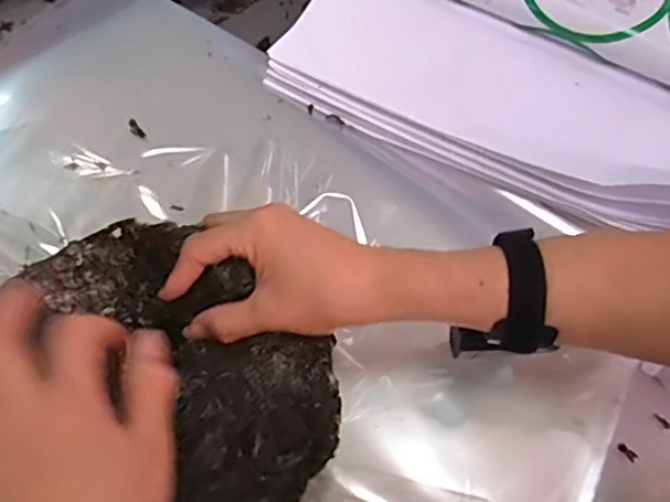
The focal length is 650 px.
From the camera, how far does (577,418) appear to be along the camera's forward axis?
0.481 metres

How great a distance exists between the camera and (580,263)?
360mm

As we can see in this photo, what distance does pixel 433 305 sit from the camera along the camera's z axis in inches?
14.41

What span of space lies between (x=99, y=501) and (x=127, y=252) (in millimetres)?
162

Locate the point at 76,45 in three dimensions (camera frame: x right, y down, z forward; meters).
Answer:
(-0.249, -0.199, 0.624)

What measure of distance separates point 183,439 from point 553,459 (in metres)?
0.266

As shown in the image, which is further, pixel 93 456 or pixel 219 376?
pixel 219 376

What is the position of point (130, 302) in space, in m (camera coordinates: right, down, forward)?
(-0.126, 0.031, 0.417)

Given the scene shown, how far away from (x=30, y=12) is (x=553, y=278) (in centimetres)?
58.1

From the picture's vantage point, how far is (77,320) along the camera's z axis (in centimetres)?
33.3

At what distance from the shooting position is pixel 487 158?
0.559 meters

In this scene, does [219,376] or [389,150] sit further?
[389,150]

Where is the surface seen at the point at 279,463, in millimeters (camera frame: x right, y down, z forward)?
(-28, 110, 358)

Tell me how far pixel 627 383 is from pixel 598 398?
0.94 inches

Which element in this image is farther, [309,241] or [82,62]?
[82,62]

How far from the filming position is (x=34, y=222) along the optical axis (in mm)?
485

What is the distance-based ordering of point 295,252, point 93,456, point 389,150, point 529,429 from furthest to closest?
point 389,150, point 529,429, point 295,252, point 93,456

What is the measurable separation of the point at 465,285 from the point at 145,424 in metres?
0.178

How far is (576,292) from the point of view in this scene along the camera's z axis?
1.175ft

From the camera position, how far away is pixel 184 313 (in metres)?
0.409

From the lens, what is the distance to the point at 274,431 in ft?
1.220

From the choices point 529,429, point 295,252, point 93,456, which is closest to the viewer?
point 93,456

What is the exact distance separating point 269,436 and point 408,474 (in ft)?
0.534
